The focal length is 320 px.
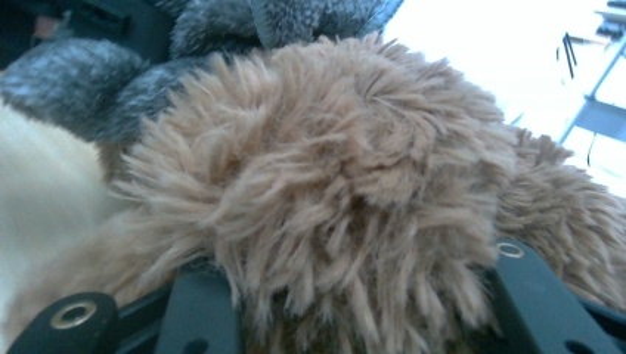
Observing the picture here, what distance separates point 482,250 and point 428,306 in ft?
0.06

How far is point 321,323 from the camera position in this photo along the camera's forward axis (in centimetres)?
6.7

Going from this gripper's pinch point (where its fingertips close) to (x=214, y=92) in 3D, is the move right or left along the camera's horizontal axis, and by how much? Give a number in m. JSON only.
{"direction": "left", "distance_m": 0.034}

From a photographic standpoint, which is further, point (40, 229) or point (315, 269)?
point (40, 229)

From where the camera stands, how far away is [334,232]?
0.224ft

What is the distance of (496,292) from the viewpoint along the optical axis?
65mm

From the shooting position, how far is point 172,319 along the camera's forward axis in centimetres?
5.7

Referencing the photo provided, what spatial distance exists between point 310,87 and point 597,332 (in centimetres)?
7.2

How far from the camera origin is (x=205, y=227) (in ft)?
0.23

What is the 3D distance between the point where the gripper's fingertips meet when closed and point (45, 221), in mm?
195

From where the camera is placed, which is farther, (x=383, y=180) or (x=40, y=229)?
(x=40, y=229)

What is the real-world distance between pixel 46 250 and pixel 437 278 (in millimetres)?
212

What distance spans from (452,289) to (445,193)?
0.02 metres

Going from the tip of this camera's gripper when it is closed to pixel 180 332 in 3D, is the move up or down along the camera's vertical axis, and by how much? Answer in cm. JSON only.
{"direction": "down", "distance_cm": 2.0}

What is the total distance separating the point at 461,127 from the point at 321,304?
5.0 centimetres

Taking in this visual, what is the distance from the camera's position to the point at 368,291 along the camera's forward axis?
0.07 metres

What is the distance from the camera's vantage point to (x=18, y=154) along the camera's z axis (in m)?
0.25

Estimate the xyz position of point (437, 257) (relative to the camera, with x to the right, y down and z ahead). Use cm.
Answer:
(2.7, 1.7, 6.8)

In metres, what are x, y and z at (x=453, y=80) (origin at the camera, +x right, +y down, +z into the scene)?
(0.035, -0.024, 0.079)

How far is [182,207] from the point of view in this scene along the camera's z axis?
0.07 meters

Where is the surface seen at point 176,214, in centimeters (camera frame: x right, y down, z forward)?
(-3.0, 0.8, 7.1)

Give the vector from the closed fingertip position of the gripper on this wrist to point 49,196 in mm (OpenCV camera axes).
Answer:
(-186, 7, 102)

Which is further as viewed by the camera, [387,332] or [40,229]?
[40,229]

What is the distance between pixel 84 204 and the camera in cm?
21.3
